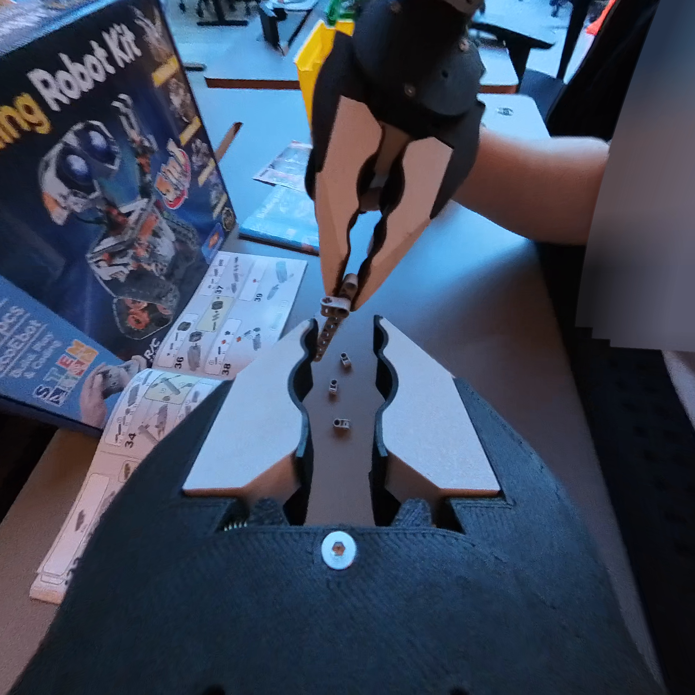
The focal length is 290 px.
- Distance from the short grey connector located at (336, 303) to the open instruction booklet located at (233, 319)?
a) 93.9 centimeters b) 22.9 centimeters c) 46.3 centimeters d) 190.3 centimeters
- b
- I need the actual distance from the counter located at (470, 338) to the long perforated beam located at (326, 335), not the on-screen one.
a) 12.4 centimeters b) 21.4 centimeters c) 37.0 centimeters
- b
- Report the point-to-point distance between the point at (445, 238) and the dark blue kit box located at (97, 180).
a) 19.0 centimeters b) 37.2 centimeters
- b
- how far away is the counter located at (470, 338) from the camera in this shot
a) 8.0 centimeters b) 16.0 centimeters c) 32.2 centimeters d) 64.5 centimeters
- c
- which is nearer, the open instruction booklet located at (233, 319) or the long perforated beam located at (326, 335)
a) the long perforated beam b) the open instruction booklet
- a
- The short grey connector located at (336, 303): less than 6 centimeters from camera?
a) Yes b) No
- b
